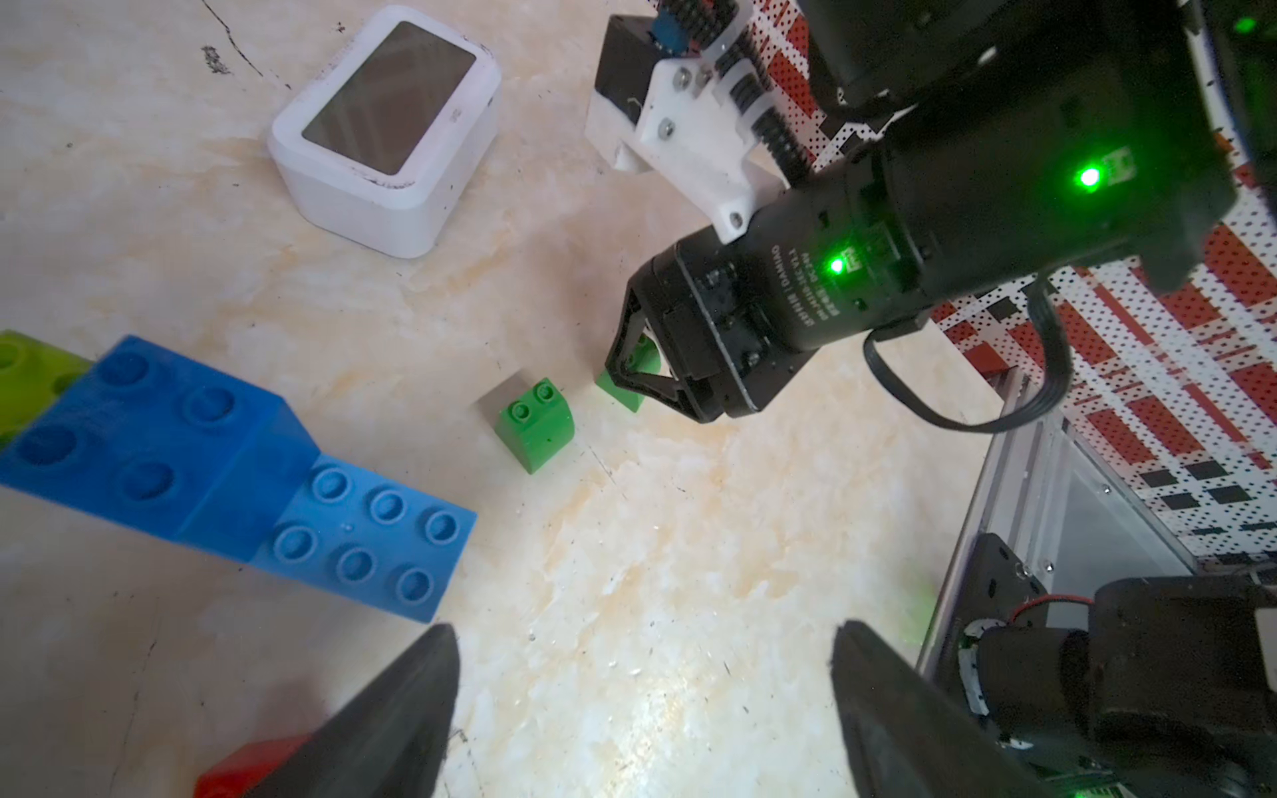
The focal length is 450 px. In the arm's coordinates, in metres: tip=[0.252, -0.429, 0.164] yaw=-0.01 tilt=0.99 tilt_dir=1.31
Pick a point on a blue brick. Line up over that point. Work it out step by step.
Blue brick: pixel (161, 447)
Spot straight below the gripper: (536, 645)
Gap right in the image ≈ -0.097 m
Gap up in the image ≈ 0.034 m
Image right, in the arm's axes = (cos(yaw), sin(yaw)) = (cos(-0.01), sin(-0.01)) = (1.000, -0.010)
Image up, in the arm's axes = (-sin(yaw), cos(yaw)) = (0.010, 1.000)
Move = gap right · image right + gap up · image up = -0.097 · (1.000, -0.010) + 0.034 · (0.010, 1.000) = (-0.097, 0.035) m
Target = tip + move = (0.252, -0.429) + (-0.097, 0.035) = (0.155, -0.394) m
Distance to move = √((-0.097)² + 0.035²) = 0.103 m
Lined up before the move (within 0.02 m)? 0.103 ≥ 0.02, so no
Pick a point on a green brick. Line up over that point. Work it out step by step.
Green brick: pixel (534, 427)
Spot straight below the gripper: (536, 645)
Gap right in the image ≈ -0.016 m
Gap up in the image ≈ 0.092 m
Image right, in the arm's axes = (cos(yaw), sin(yaw)) = (cos(-0.01), sin(-0.01)) = (1.000, -0.010)
Image up, in the arm's axes = (-sin(yaw), cos(yaw)) = (0.010, 1.000)
Move = gap right · image right + gap up · image up = -0.016 · (1.000, -0.010) + 0.092 · (0.010, 1.000) = (-0.015, 0.092) m
Target = tip + move = (0.252, -0.429) + (-0.015, 0.092) = (0.237, -0.337) m
Distance to move = √((-0.015)² + 0.092²) = 0.093 m
Lined up before the move (within 0.02 m)? 0.093 ≥ 0.02, so no
